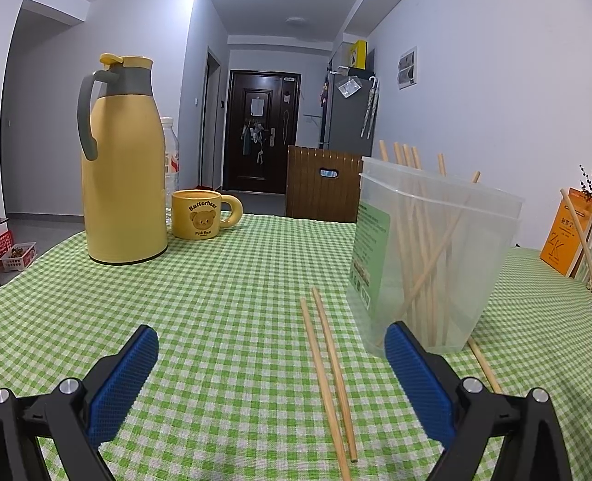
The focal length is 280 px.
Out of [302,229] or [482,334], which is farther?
[302,229]

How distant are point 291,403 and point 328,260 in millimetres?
297

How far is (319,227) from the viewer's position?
648 millimetres

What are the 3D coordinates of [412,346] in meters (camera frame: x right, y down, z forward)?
(0.045, 0.039, 0.096)

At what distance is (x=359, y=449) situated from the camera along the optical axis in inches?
6.18

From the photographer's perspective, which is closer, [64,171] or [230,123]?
[64,171]

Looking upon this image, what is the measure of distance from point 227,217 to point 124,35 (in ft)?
9.565

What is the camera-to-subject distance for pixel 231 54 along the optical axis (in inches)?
155.66

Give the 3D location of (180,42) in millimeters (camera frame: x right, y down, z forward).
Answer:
(-1044, -1904, 2048)

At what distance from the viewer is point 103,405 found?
5.7 cm

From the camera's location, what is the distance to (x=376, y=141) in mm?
2866

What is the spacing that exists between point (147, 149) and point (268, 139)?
446.6 cm

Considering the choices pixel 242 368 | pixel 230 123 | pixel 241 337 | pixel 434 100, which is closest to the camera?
pixel 242 368

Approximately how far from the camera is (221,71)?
3626mm

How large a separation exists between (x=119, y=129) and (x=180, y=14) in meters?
2.758

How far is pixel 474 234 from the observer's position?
21.3cm

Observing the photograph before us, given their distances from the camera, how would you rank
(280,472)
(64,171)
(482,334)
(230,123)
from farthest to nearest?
(230,123)
(64,171)
(482,334)
(280,472)

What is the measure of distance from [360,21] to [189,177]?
2793mm

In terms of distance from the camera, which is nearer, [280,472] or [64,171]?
[280,472]

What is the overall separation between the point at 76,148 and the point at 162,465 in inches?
131.02

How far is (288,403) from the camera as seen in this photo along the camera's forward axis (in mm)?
195

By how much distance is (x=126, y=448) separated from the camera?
124 millimetres

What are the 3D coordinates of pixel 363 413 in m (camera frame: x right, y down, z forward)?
(0.056, 0.135, 0.189)
